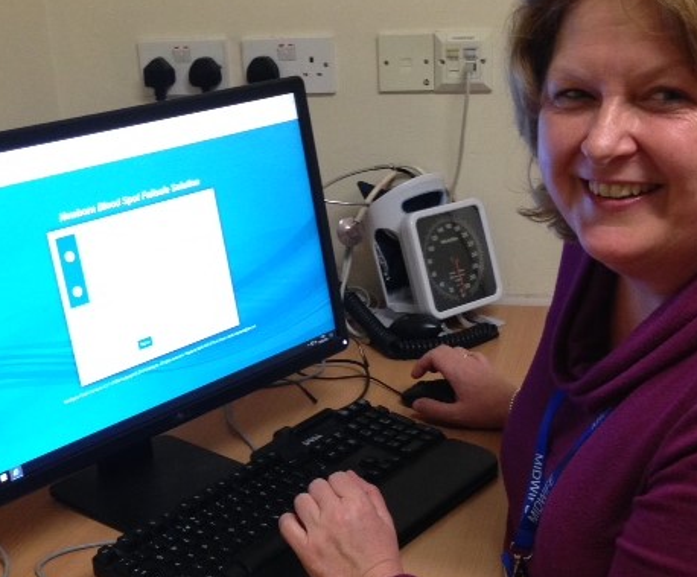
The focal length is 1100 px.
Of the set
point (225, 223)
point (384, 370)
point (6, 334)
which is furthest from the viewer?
point (384, 370)

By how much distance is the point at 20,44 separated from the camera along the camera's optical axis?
1803 mm

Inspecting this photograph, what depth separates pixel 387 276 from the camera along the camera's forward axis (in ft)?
5.83

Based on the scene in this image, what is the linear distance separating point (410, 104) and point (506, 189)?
0.21 metres

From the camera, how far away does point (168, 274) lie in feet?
4.02

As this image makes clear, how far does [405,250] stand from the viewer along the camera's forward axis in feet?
5.65

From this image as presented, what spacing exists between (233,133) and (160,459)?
1.32 ft

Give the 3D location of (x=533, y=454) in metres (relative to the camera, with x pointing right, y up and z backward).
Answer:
(0.20, -0.18, -1.17)

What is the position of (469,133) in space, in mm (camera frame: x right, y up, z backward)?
(198, 254, -1802)

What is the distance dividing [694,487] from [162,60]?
50.0 inches

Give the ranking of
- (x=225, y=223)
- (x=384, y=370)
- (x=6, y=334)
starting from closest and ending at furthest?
(x=6, y=334) < (x=225, y=223) < (x=384, y=370)

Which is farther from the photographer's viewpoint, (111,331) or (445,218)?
(445,218)

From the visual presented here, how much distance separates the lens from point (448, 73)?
177 cm

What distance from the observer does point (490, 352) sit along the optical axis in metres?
1.68

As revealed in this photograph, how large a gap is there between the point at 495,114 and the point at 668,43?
2.89 ft

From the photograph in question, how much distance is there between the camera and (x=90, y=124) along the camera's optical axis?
1141 millimetres

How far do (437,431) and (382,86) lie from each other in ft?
2.23

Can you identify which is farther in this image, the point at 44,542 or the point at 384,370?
the point at 384,370

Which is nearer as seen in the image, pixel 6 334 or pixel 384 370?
pixel 6 334

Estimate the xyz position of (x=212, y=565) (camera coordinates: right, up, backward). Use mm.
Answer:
(-134, -272, -1080)

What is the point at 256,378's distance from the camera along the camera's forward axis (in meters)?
1.34

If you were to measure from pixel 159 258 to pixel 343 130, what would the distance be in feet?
2.30

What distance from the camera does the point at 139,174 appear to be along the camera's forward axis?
119 cm
